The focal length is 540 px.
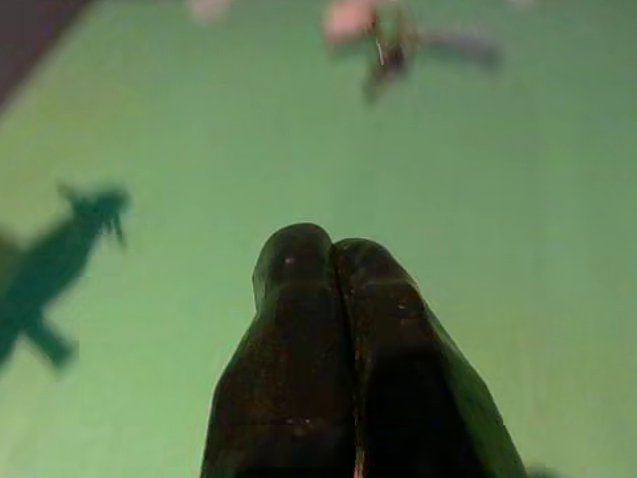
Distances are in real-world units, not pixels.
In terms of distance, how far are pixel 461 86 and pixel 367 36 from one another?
0.276 ft

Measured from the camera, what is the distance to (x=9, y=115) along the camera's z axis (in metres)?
0.402

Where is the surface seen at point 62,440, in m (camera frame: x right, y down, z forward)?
(-0.113, 0.089, 0.232)

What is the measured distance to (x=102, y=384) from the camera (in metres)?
0.245

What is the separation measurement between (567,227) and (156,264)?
0.207m

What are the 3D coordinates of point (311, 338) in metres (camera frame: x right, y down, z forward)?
(-0.001, 0.012, 0.065)

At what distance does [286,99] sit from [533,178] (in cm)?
16.0

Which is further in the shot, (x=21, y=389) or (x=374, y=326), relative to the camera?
(x=21, y=389)

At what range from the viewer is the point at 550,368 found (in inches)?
8.68

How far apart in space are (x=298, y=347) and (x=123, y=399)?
8.04 inches

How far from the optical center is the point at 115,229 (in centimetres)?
30.2

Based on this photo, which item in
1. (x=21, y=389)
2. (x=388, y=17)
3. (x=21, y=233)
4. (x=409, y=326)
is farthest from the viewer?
(x=388, y=17)

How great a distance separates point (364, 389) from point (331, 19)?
0.357 m

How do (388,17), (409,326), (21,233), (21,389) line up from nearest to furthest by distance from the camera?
(409,326)
(21,389)
(21,233)
(388,17)

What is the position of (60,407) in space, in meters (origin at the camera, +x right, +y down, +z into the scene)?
(-0.119, 0.078, 0.241)

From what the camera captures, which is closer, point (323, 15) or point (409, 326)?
point (409, 326)

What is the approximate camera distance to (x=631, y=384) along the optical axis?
213 mm

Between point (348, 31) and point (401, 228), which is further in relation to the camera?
point (348, 31)

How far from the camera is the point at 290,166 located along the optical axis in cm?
31.2

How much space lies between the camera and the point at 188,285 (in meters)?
0.271

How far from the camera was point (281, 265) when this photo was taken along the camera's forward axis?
0.082m

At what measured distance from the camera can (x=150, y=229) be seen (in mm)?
298

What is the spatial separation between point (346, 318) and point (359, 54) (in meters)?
0.322
